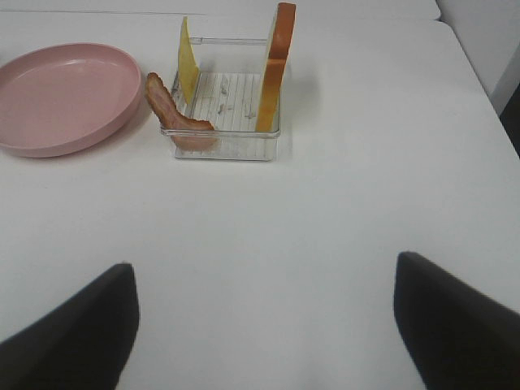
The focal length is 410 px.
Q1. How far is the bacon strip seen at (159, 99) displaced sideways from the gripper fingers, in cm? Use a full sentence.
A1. The side-to-side move that centers the gripper on the bacon strip seen at (159, 99) is 10.0 cm to the left.

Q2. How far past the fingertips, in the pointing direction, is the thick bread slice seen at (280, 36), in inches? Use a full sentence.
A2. The gripper's remaining advance to be level with the thick bread slice seen at (280, 36) is 13.7 in.

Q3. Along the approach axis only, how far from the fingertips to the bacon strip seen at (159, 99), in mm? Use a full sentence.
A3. Moving straight along its axis, the tool tip reaches the level of the bacon strip seen at (159, 99) after 338 mm.

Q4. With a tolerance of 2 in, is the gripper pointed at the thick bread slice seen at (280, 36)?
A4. no

